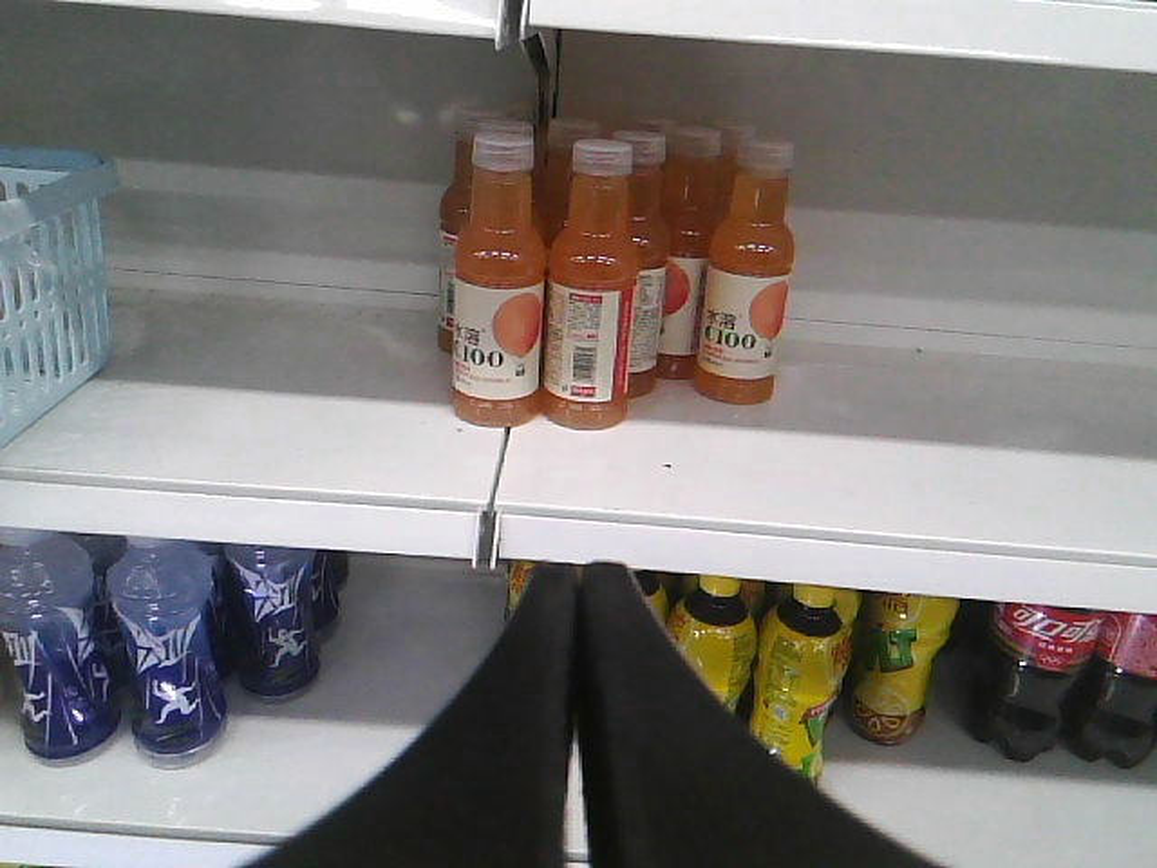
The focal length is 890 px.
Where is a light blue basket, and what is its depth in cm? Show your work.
Location: (55, 293)
Opposite edges: (58, 150), (58, 400)
Size in the image = 400 − 150 = 250 px
Real size ≈ 17.8 cm
Distance from the camera = focal length × real size / size in the image = 890 × 17.8 / 250 = 63.4 cm
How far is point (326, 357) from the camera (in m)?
0.727
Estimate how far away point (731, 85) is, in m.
0.761
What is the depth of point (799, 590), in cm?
65.3
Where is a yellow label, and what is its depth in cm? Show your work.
Location: (798, 668)
Opposite edges: (756, 687), (831, 703)
Size in the image = √((831 − 756)² + (703 − 687)²) = 77 px
Real size ≈ 5.4 cm
Distance from the camera = focal length × real size / size in the image = 890 × 5.4 / 77 = 62.4 cm
